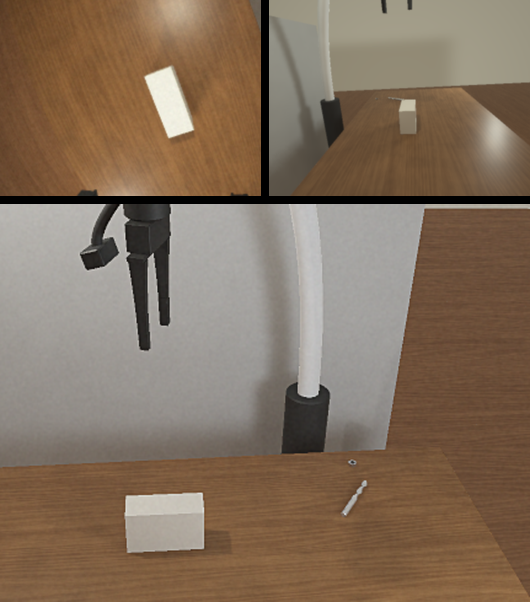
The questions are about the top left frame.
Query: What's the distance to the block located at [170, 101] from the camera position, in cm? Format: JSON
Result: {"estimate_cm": 35.8}
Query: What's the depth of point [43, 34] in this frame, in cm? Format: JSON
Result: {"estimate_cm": 46.7}
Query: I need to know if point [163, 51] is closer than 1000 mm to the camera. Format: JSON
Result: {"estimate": true}
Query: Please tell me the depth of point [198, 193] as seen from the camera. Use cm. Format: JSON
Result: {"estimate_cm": 45.7}
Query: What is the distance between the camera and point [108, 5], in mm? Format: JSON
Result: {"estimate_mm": 422}
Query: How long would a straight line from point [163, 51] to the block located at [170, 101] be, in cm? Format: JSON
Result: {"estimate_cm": 11.2}
